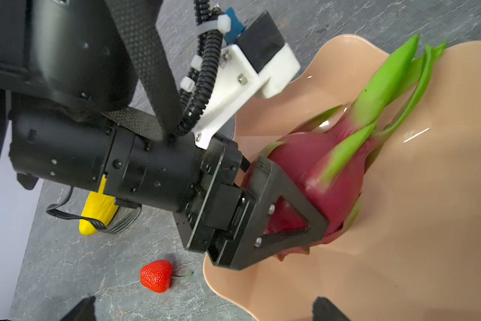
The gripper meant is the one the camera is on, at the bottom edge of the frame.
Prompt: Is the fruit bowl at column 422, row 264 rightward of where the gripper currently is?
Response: yes

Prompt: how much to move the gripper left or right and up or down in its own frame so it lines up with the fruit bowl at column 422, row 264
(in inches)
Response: right: 6.2 in / down: 1.9 in

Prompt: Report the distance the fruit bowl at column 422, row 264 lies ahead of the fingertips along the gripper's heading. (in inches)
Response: 2.7 in

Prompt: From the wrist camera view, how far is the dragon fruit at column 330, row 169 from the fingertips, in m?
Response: 0.126 m

